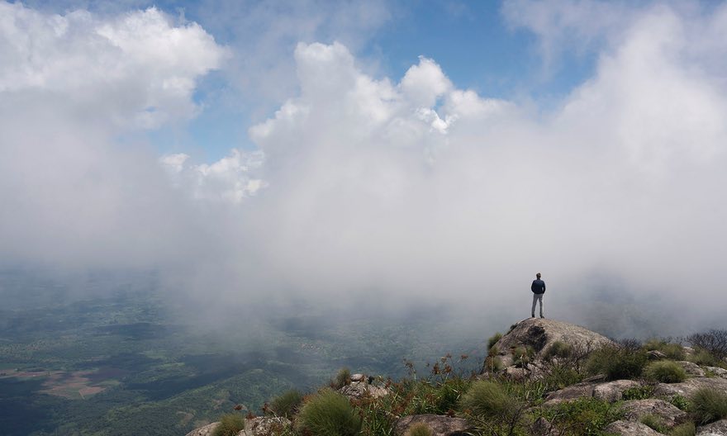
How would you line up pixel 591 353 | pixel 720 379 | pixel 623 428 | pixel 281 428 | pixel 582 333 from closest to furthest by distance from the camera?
pixel 623 428 < pixel 281 428 < pixel 720 379 < pixel 591 353 < pixel 582 333

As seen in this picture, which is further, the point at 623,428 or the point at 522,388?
the point at 522,388

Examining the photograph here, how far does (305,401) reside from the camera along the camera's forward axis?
12719mm

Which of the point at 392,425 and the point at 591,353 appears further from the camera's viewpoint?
the point at 591,353

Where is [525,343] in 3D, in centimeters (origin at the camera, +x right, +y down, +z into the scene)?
(1172, 908, 2733)

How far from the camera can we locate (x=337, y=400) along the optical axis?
1088 cm

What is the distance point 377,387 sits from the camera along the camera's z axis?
52.6 feet

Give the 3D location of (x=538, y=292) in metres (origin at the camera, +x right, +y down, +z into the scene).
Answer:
(14.31, 6.12, 30.83)

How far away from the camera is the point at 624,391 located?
1262 centimetres

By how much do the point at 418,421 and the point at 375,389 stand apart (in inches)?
222

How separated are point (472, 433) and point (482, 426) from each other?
1.16 ft

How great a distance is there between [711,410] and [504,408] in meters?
5.54

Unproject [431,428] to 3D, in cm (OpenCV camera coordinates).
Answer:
(188, 580, 1039)

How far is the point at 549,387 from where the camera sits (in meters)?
15.6

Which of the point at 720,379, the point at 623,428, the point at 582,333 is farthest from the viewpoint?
the point at 582,333

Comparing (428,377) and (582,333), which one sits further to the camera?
(582,333)

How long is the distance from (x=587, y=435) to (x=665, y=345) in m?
18.7

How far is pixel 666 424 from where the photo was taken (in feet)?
32.9

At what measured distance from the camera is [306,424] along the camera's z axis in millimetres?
10766

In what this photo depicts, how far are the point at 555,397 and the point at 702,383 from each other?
16.5 ft

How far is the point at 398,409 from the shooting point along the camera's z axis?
1098cm

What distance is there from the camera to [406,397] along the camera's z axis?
1243 cm

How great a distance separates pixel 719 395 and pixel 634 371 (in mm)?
5105
